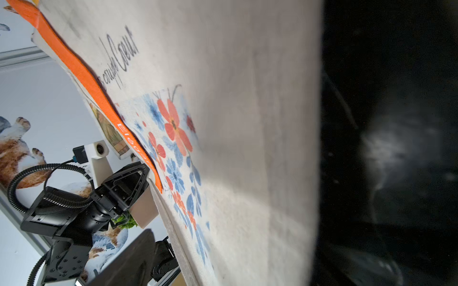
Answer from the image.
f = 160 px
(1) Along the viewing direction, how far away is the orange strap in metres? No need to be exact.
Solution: 0.19
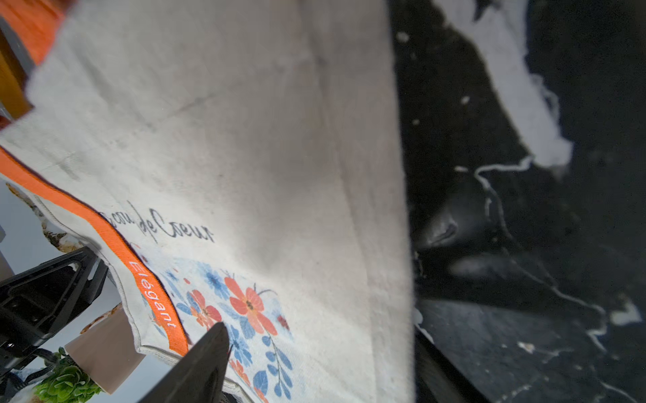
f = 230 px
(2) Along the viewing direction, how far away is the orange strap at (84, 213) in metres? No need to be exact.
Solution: 0.21
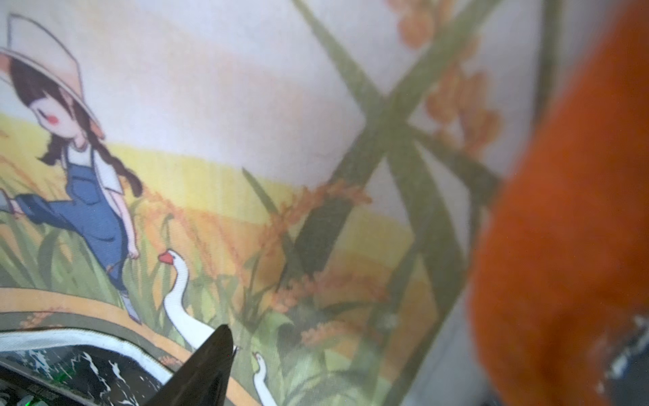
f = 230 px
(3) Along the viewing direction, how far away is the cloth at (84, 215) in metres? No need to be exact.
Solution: 0.10
